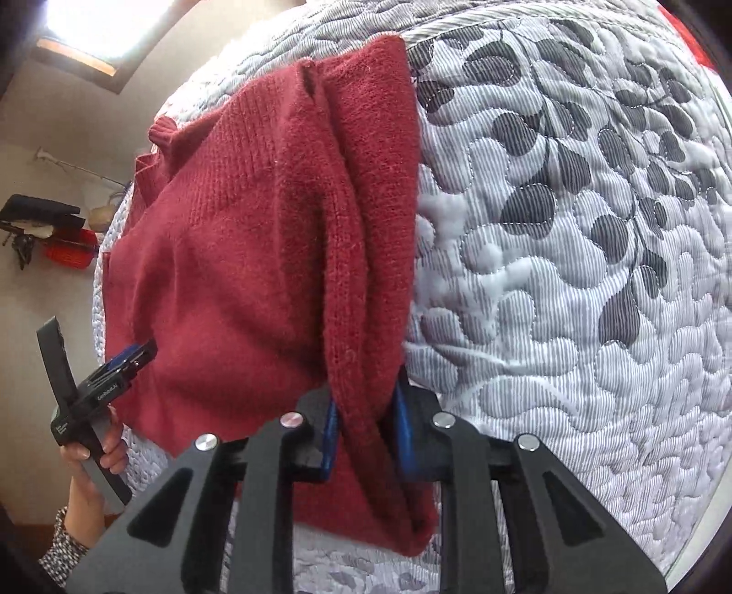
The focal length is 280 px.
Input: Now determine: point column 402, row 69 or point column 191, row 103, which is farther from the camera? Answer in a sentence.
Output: I think point column 191, row 103.
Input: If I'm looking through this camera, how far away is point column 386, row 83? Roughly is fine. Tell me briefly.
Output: About 4 in from the camera.
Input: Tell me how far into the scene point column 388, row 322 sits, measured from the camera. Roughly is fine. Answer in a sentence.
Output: It's roughly 4 in from the lens.
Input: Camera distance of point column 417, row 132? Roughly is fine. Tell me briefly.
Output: 4 in, roughly.
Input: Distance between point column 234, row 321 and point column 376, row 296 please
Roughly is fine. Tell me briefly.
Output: Straight line: 4 in.
